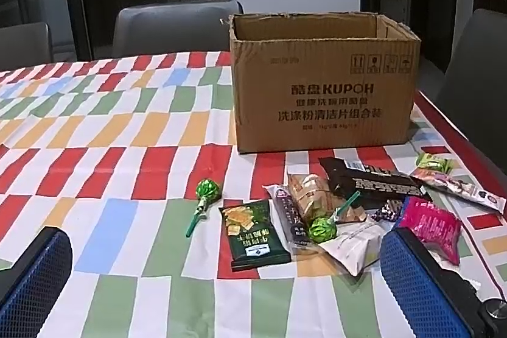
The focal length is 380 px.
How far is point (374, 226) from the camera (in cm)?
30.7
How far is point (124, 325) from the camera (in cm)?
26.1
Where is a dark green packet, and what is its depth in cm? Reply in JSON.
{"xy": [255, 243], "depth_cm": 32.4}
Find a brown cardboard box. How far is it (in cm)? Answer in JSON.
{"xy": [309, 76], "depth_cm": 42.7}
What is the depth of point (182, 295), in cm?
29.0
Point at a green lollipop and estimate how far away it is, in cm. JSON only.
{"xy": [207, 192], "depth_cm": 39.2}
